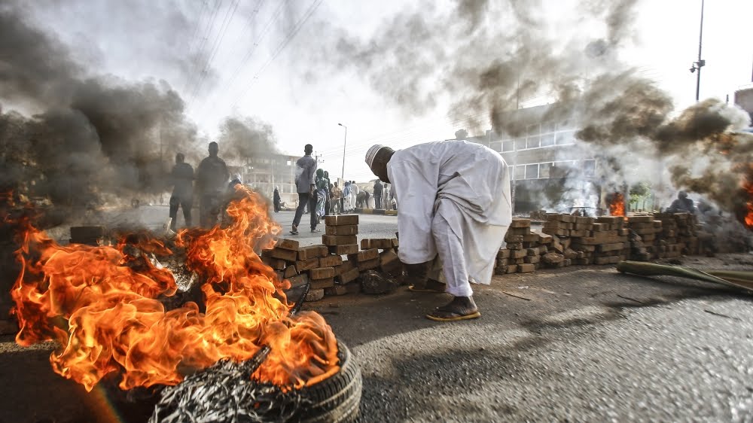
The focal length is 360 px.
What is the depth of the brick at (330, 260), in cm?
374.3
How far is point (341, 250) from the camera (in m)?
3.865
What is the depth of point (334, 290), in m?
3.846
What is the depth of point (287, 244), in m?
3.516
